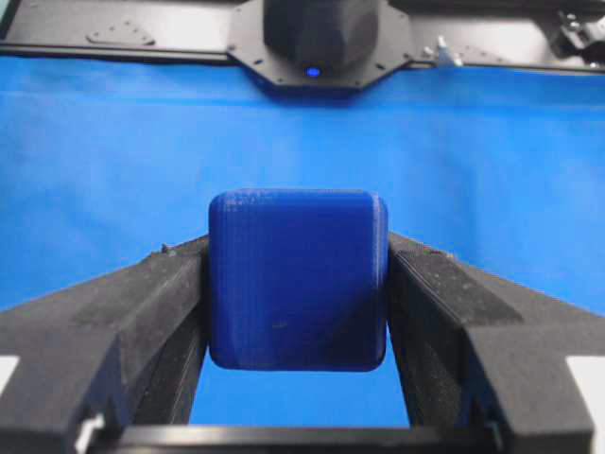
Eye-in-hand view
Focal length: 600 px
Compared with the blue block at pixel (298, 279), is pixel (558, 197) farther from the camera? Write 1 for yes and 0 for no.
1
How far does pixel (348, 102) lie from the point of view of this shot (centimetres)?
Roughly 61.5 centimetres
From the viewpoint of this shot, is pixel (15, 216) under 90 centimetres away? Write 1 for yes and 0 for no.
1
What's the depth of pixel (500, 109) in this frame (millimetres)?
Roughly 617 millimetres
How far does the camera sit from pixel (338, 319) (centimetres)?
Roughly 13.9 centimetres
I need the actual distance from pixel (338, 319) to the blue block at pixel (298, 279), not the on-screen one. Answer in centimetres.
Roughly 1.3 centimetres
